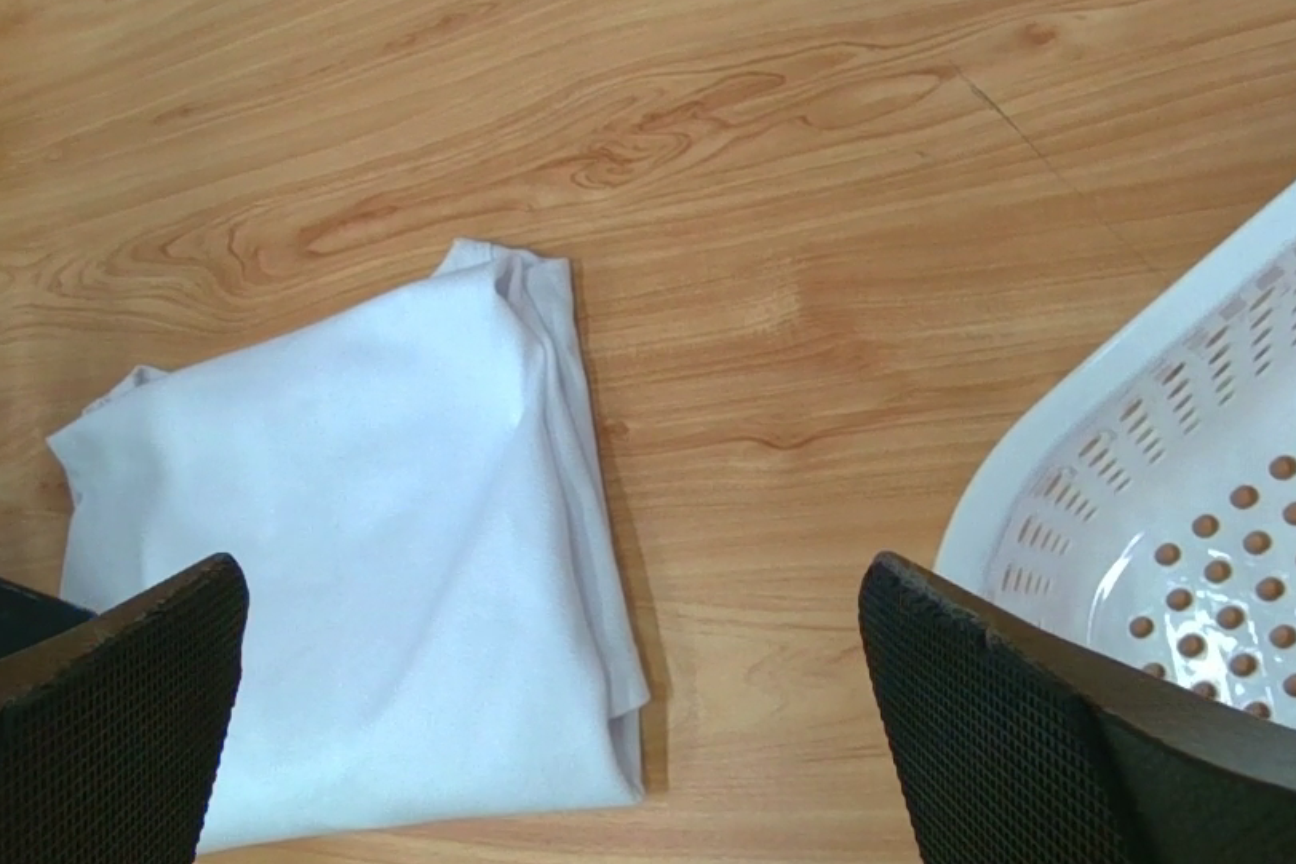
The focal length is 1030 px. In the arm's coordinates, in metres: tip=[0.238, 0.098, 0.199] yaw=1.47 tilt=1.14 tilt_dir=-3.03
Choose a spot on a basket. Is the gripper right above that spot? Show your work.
Basket: at (1274, 508)
Where the gripper would land: (827, 629)
Error right in the image ~ 0.120 m
Error up in the image ~ 0.028 m
Image right, in the arm's axes = (cos(yaw), sin(yaw)) = (cos(1.47), sin(1.47)) = (0.101, 0.995)
Image up, in the arm's axes = (-sin(yaw), cos(yaw)) = (-0.995, 0.101)
Move = error right * image right + error up * image up = 0.120 * (0.101, 0.995) + 0.028 * (-0.995, 0.101) = (-0.016, 0.122) m
Target = tip + move = (0.238, 0.098) + (-0.016, 0.122) = (0.222, 0.220) m
Distance to move = sqrt((-0.016)**2 + 0.122**2) = 0.123 m
Lined up (within 0.02 m)? 0.123 >= 0.02, so no
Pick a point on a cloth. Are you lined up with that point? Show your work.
Cloth: at (365, 455)
Where the gripper would land: (827, 629)
Error right in the image ~ -0.167 m
Error up in the image ~ 0.069 m
Image right, in the arm's axes = (cos(yaw), sin(yaw)) = (cos(1.47), sin(1.47)) = (0.101, 0.995)
Image up, in the arm's axes = (-sin(yaw), cos(yaw)) = (-0.995, 0.101)
Move = error right * image right + error up * image up = -0.167 * (0.101, 0.995) + 0.069 * (-0.995, 0.101) = (-0.086, -0.159) m
Target = tip + move = (0.238, 0.098) + (-0.086, -0.159) = (0.152, -0.061) m
Distance to move = sqrt((-0.086)**2 + (-0.159)**2) = 0.181 m
Lined up (within 0.02 m)? 0.181 >= 0.02, so no
